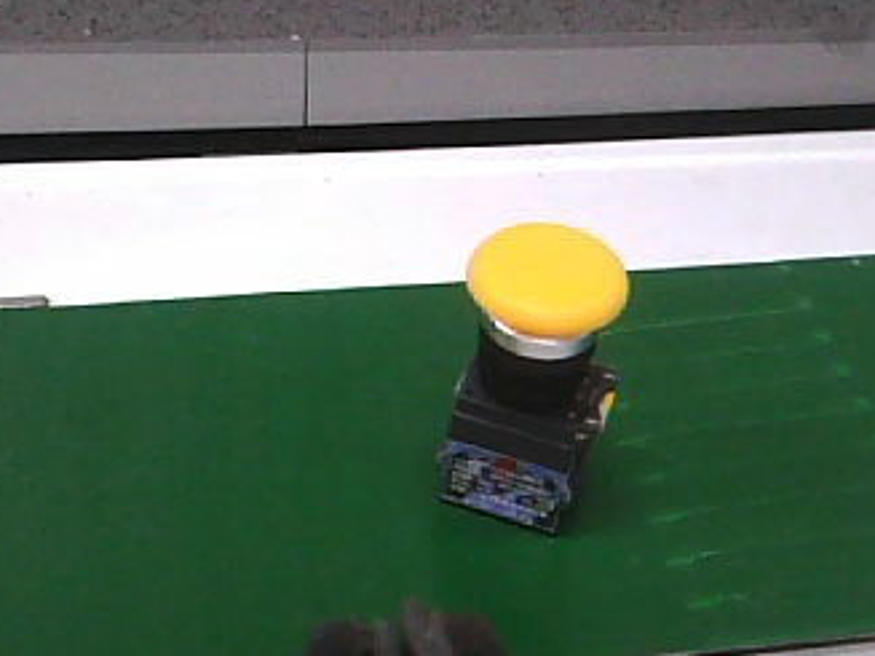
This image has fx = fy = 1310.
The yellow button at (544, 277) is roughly 4 cm across.
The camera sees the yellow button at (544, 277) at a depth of 30 cm.
